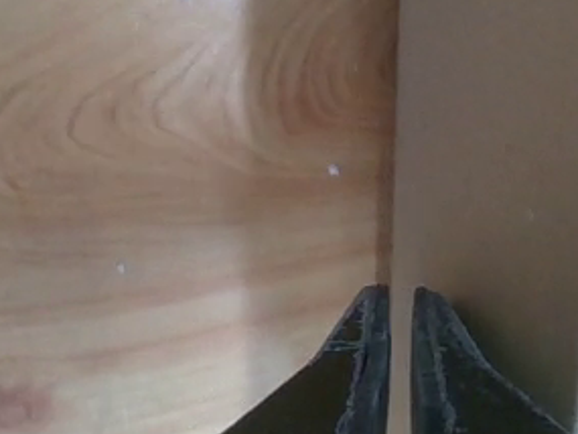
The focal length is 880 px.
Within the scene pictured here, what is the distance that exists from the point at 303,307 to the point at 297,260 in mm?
11

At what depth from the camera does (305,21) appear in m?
0.153

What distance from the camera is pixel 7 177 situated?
14.8cm

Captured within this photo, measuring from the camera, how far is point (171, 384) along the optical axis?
0.177m

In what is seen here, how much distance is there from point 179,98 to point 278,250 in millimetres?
37

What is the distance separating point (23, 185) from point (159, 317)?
1.43 inches

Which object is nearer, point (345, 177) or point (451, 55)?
point (451, 55)

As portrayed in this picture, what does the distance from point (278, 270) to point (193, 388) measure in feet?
0.097

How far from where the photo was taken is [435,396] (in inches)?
3.82

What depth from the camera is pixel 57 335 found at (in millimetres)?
164

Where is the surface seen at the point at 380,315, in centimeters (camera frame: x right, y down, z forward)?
(1.4, 1.5, 13.2)

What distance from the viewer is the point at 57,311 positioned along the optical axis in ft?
0.530

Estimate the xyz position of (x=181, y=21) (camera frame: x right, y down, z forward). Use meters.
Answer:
(-0.017, -0.032, 0.146)

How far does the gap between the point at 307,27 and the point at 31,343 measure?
7.4cm

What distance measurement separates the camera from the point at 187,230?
163mm

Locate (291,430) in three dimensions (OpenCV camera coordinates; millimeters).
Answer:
(0, 21, 88)

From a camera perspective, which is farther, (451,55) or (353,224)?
(353,224)

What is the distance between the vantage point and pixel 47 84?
0.144 metres

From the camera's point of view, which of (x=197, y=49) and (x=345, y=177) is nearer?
(x=197, y=49)

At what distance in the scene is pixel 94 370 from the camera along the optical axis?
17.0 cm

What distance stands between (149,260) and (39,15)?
4.8 cm
